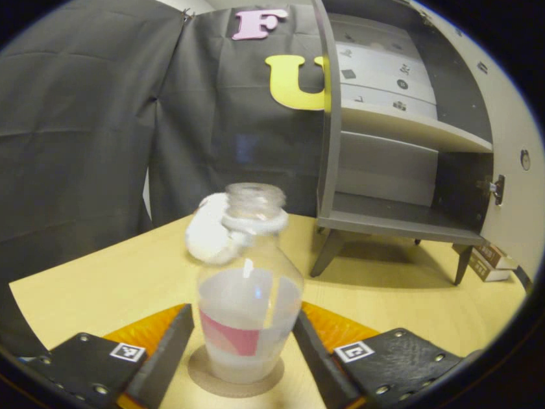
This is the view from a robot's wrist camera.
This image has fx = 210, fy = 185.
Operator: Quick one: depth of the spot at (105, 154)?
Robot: Around 0.605 metres.
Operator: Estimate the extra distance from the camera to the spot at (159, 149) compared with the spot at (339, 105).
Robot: Around 0.560 metres.
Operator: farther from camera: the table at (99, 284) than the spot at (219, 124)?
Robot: No.
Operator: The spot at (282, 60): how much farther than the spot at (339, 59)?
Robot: Around 0.198 metres.
